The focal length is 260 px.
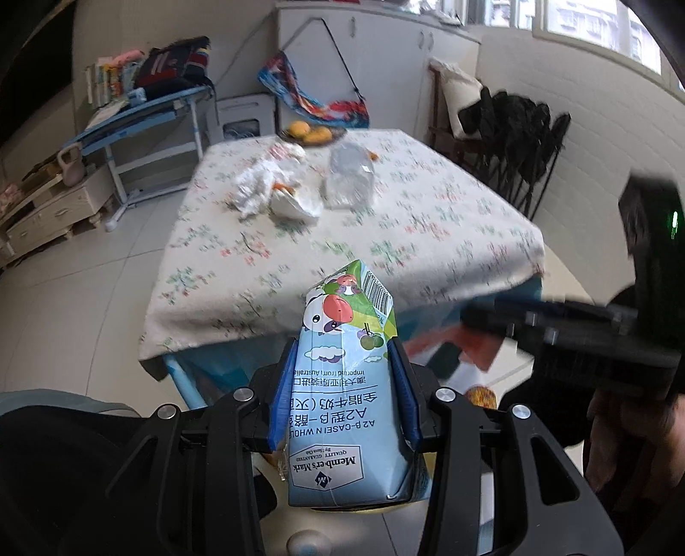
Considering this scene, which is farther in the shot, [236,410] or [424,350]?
[424,350]

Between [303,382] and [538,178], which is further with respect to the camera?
[538,178]

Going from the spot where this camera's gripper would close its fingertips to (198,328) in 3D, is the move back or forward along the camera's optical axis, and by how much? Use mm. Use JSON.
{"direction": "forward", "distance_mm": 79}

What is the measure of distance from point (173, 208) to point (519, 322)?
1.488 m

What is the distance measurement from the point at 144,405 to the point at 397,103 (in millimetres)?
1749

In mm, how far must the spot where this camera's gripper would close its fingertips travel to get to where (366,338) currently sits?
21

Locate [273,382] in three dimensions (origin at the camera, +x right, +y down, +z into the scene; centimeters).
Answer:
(-2.4, 3.7, 8.6)

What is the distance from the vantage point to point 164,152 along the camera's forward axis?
3.630 feet

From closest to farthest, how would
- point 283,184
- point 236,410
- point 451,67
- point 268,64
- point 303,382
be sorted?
point 236,410
point 303,382
point 283,184
point 268,64
point 451,67

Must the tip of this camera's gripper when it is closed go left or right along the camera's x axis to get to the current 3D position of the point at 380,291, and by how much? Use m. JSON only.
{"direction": "right", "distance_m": 0.022}

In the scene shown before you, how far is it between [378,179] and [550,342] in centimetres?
35.9

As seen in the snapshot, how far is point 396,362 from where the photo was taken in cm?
10.0

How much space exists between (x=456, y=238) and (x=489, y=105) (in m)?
1.126

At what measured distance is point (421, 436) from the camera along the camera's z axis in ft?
0.212

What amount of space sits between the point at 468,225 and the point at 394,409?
0.283m

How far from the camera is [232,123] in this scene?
1116 millimetres

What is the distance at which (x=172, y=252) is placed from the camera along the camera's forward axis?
0.810 feet

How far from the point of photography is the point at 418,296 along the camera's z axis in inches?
10.19

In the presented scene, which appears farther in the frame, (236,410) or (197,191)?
(197,191)

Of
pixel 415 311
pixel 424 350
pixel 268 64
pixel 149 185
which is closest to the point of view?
pixel 415 311

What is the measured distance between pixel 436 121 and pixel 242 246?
5.094 ft

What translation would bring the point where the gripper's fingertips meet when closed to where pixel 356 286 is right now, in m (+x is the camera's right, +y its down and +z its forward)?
(0.008, -0.031, 0.004)

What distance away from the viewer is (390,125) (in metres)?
1.336

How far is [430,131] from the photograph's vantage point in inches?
53.98

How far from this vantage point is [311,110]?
113.0 centimetres

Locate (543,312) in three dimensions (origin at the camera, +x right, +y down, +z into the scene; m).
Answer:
(0.152, 0.026, 0.155)

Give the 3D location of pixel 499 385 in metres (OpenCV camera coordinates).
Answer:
(0.429, 0.289, 0.577)
